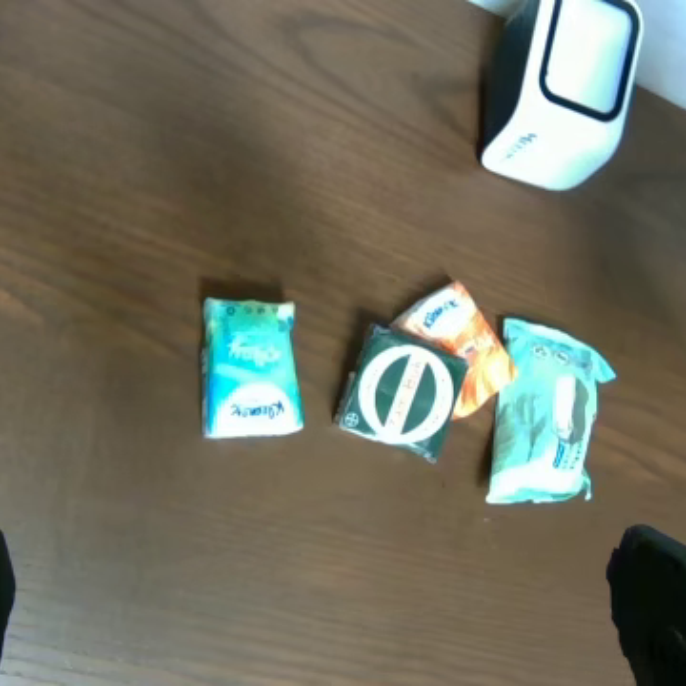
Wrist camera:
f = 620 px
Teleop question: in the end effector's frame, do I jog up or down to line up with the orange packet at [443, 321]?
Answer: down
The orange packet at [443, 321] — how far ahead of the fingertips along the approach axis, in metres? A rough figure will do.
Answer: about 0.29 m
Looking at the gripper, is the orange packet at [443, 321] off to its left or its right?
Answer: right
